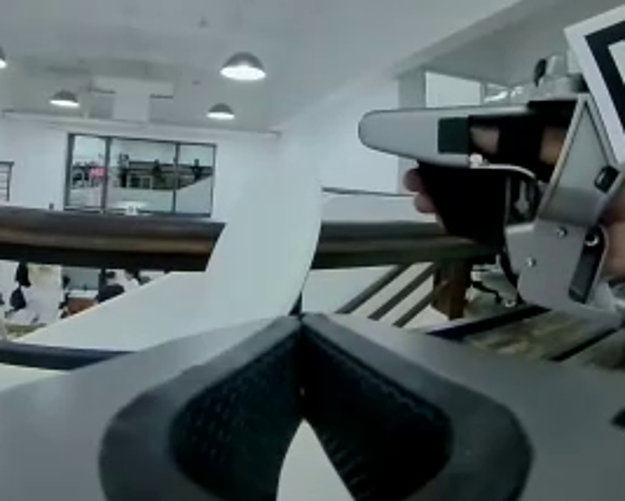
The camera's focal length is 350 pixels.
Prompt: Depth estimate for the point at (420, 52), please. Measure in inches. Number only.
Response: 98.0

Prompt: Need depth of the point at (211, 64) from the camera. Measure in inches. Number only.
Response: 216.7

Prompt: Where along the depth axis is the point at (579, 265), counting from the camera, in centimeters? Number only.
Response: 17.0

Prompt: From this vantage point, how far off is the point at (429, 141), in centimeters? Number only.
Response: 18.9

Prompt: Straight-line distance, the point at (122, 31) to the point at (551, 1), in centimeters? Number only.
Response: 567.8

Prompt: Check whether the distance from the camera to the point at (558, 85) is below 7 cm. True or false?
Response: false

